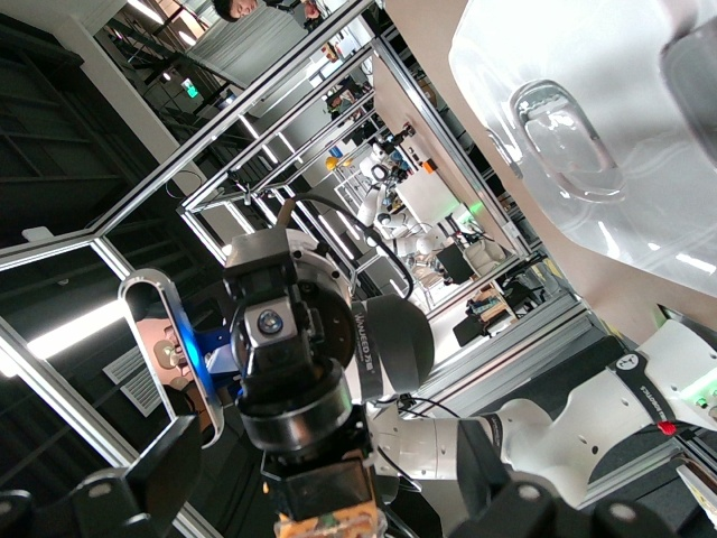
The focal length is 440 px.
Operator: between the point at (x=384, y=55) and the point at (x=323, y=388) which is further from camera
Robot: the point at (x=384, y=55)
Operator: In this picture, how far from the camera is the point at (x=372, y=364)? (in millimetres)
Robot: 363 mm
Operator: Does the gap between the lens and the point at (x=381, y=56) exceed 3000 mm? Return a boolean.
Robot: false
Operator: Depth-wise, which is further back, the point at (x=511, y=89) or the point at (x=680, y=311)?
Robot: the point at (x=680, y=311)
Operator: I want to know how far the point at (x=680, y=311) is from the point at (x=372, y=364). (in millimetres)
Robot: 666 mm
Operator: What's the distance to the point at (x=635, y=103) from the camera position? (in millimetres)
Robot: 199 mm
